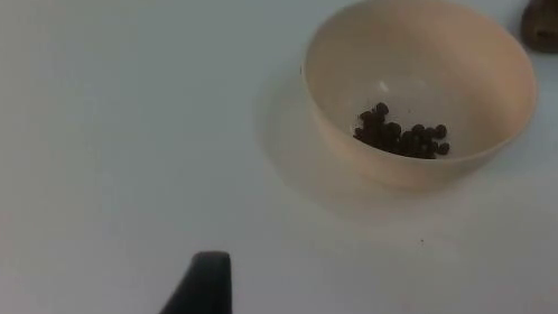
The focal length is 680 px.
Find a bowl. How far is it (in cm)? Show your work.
Pixel: (430, 57)
Edge pixels: (322, 133), (512, 37)
Size in pixels = √((512 - 322)² + (133 - 37)²) = 213 px
Actual size ≈ 14.5 cm
Depth = focal length × actual size / size in pixels = 680 × 14.5 / 213 = 46.3 cm
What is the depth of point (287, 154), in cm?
48.3
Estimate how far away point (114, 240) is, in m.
0.439
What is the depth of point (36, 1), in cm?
58.6
